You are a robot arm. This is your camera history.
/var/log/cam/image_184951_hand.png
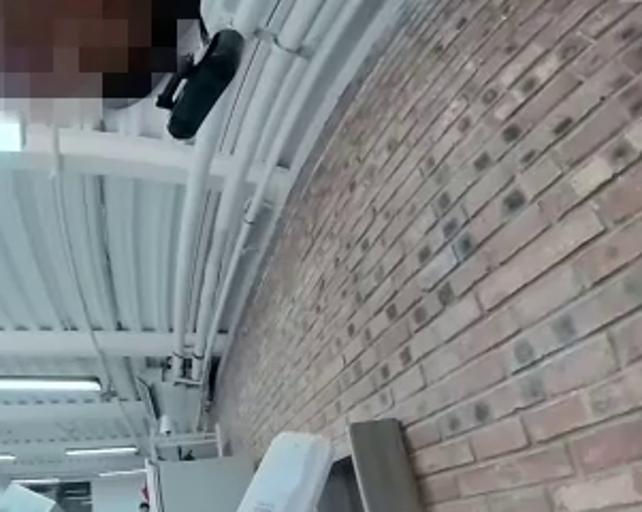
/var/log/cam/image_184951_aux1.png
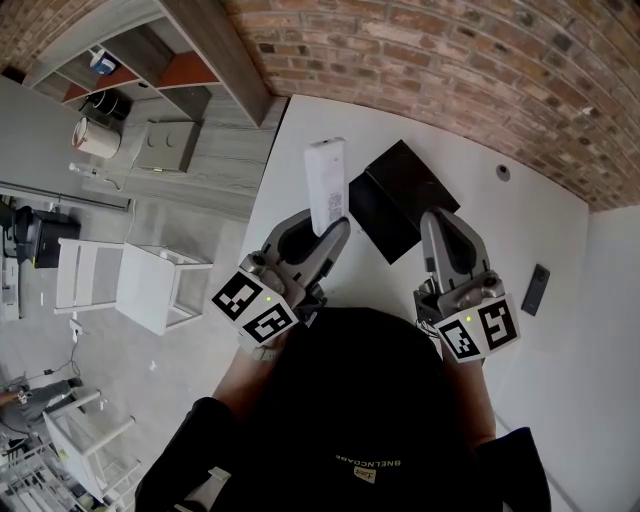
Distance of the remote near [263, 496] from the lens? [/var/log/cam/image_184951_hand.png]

0.5 ft

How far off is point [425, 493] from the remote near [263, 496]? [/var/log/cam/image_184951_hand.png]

1.7 ft

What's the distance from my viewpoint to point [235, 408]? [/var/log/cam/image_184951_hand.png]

7.8 ft

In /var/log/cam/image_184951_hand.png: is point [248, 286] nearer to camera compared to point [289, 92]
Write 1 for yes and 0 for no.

0

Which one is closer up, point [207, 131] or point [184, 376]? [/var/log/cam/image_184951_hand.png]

Point [207, 131]

